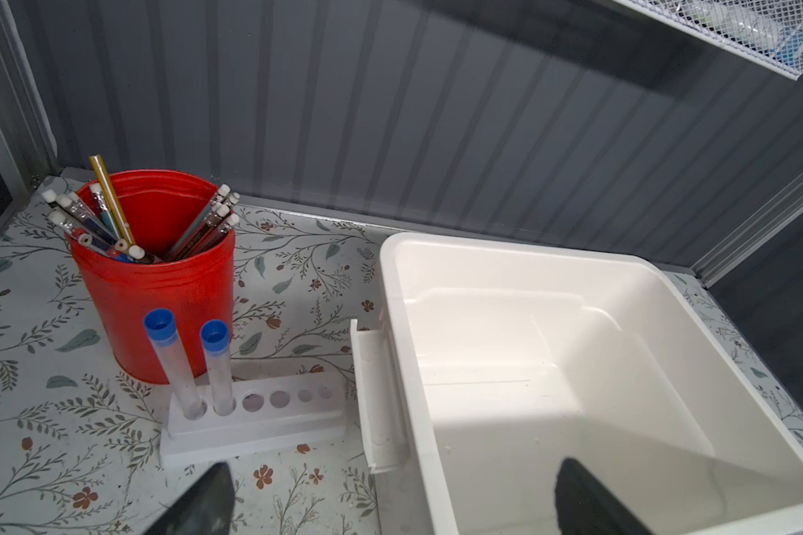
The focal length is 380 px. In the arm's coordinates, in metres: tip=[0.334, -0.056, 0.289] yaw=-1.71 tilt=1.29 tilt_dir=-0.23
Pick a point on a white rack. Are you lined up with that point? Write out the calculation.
White rack: pixel (261, 419)
Spot straight below the gripper: below the image
Gap right in the image ≈ -0.046 m
Gap up in the image ≈ 0.114 m
Image right, in the arm's axes = (cos(yaw), sin(yaw)) = (cos(-1.71), sin(-1.71)) = (-0.139, -0.990)
Image up, in the arm's axes = (-sin(yaw), cos(yaw)) = (0.990, -0.139)
Move = gap right × image right + gap up × image up = -0.046 × (-0.139, -0.990) + 0.114 × (0.990, -0.139) = (0.119, 0.030) m
New position = tip + move = (0.334, -0.056) + (0.119, 0.030) = (0.453, -0.026) m
Length of the move = √(0.119² + 0.030²) = 0.123 m
Lined up (within 0.02 m)? 0.123 ≥ 0.02, so no
